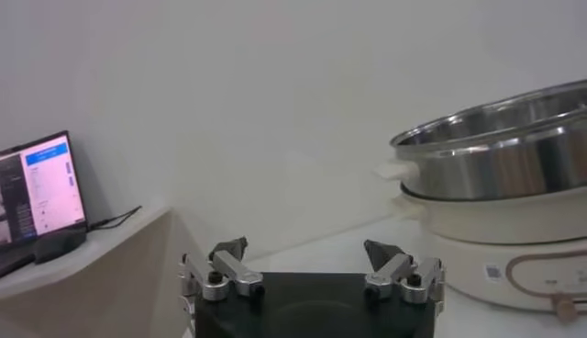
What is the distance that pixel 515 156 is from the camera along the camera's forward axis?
0.294 m

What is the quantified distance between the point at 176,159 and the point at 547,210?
72.2 cm

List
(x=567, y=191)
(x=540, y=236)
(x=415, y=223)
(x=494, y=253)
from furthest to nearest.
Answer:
(x=415, y=223) > (x=494, y=253) > (x=540, y=236) > (x=567, y=191)

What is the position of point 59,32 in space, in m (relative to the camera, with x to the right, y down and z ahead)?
(-0.572, -0.333, 0.724)

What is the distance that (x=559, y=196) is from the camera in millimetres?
285

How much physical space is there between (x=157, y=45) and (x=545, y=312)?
0.857 m

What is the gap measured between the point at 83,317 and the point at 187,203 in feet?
1.509

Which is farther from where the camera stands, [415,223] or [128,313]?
[128,313]

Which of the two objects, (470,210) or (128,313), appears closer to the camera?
(470,210)

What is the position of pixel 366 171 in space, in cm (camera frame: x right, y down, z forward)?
(17.6, 0.3, 74.6)

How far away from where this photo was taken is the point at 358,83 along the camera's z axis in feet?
2.334

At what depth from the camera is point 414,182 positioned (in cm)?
39.4

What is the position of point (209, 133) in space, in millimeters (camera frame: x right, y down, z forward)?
(-211, -90, 746)

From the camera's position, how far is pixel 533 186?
292 mm

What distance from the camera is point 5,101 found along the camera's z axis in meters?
0.757

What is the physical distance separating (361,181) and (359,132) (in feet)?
0.395

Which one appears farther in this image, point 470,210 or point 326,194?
point 326,194

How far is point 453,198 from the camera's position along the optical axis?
13.68 inches

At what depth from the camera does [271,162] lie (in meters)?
0.751

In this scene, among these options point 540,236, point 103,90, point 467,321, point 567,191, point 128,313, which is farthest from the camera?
point 128,313

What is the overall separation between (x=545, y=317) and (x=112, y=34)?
3.136 ft

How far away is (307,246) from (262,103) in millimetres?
369

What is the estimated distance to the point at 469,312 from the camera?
15.18 inches
